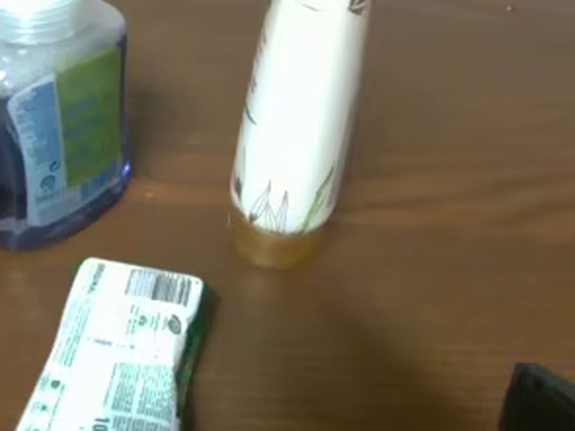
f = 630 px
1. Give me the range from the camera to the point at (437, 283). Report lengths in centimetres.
31.2
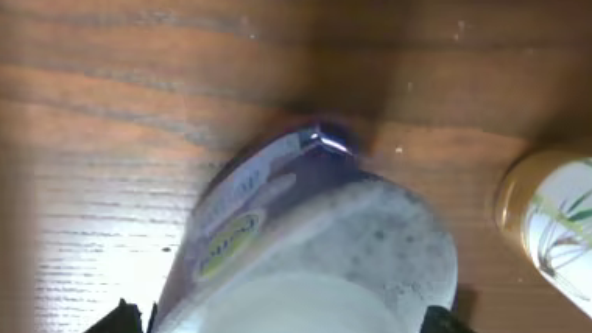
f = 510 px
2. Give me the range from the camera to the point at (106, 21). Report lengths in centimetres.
19.0
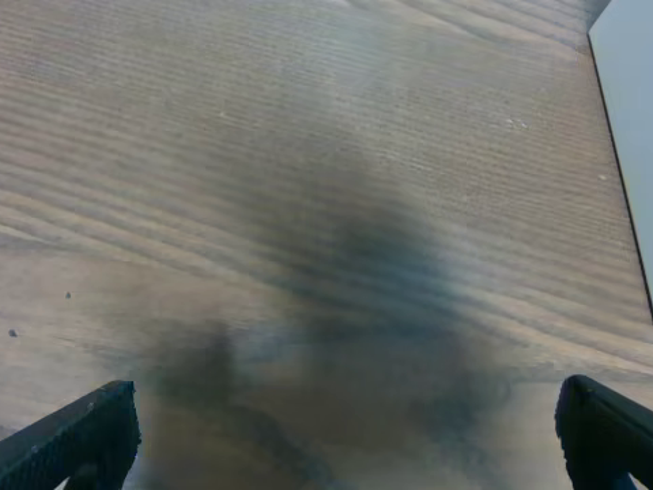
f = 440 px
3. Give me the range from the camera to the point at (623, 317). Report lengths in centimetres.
19.0
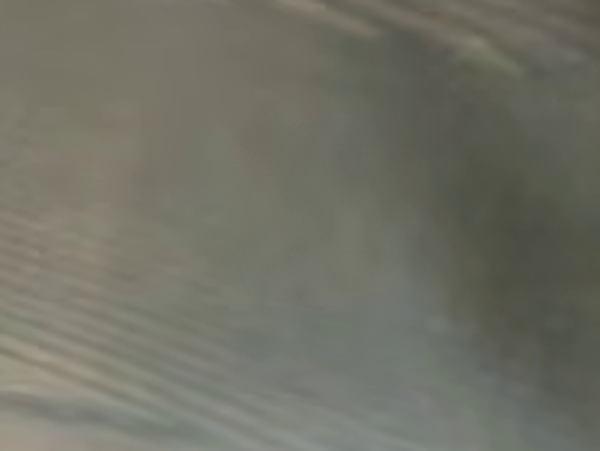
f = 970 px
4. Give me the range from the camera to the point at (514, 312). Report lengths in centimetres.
37.9
